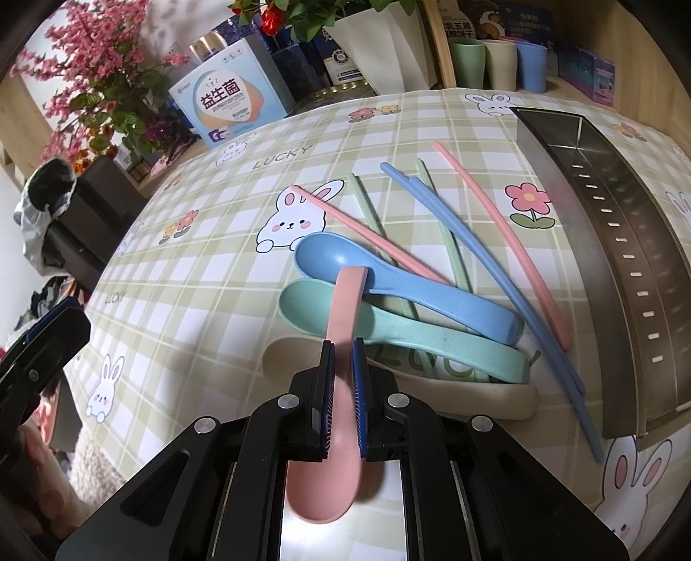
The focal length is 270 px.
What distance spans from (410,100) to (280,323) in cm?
36.8

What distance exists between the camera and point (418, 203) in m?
0.20

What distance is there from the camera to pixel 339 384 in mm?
119

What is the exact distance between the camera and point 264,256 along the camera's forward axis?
223 mm

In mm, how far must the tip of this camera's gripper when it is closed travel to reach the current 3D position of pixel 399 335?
31

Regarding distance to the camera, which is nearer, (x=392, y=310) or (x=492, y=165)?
(x=392, y=310)

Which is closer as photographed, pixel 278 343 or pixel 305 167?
pixel 278 343

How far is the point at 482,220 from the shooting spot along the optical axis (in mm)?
168

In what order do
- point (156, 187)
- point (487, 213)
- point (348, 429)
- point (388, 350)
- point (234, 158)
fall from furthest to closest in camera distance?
1. point (156, 187)
2. point (234, 158)
3. point (487, 213)
4. point (388, 350)
5. point (348, 429)

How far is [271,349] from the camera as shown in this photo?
0.14 m

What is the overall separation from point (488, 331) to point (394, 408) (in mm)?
70

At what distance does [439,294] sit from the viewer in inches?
5.07

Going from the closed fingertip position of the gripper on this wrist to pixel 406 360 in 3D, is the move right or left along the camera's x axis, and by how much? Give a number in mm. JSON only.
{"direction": "right", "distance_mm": 34}

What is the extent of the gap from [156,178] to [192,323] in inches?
36.48

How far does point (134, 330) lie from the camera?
0.801 ft

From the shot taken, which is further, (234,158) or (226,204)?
(234,158)

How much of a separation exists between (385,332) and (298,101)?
653mm

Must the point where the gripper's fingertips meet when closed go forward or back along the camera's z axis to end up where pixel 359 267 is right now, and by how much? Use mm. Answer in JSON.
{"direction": "forward", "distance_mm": 28}

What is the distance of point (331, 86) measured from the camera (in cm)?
55.9

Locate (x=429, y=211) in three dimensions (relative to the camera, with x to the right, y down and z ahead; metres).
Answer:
(0.067, -0.057, 0.189)

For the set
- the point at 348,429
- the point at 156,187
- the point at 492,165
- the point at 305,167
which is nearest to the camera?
the point at 348,429

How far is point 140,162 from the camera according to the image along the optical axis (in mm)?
867

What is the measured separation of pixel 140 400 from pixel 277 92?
61.3cm

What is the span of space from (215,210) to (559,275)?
1.202 feet

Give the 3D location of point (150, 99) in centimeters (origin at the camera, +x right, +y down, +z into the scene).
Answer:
(-76.3, -75.3, 66.0)

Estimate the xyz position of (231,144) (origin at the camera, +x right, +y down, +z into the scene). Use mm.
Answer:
(-228, -297, 469)

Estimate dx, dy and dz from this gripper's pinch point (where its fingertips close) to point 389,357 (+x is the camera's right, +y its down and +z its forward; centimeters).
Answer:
(2.6, 0.2, 1.2)
